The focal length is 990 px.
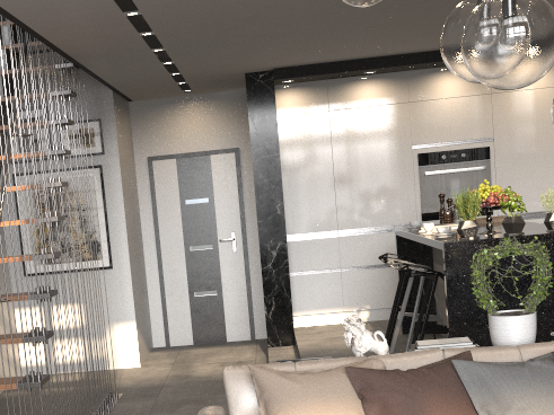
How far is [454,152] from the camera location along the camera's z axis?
955cm

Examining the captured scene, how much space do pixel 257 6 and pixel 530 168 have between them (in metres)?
4.46

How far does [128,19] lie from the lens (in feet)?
19.3

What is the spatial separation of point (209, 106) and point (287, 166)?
148 cm

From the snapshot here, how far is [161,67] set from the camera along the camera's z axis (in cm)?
811

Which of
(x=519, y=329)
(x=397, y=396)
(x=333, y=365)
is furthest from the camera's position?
(x=519, y=329)

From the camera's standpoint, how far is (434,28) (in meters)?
7.72

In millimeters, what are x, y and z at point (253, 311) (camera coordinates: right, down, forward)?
(-252, 1121, 10618)

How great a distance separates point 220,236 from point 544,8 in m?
8.20

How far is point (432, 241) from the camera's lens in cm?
680

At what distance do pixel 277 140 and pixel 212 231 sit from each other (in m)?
1.76

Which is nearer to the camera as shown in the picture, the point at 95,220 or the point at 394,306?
the point at 394,306

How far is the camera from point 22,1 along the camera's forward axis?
198 inches

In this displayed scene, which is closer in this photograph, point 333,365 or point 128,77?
point 333,365

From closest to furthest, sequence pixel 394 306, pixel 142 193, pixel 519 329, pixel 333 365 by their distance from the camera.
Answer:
pixel 333 365, pixel 519 329, pixel 394 306, pixel 142 193

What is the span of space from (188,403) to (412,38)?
132 inches

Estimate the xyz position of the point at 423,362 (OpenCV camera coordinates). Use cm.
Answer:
(64, 68, 438)

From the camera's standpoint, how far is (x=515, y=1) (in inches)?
98.4

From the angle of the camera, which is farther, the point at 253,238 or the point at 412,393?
the point at 253,238

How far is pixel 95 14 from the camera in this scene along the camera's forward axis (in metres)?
5.59

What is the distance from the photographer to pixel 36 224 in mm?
9345

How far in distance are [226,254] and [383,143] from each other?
2132mm

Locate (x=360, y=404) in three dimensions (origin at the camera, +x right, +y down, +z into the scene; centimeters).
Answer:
(35, 82, 412)
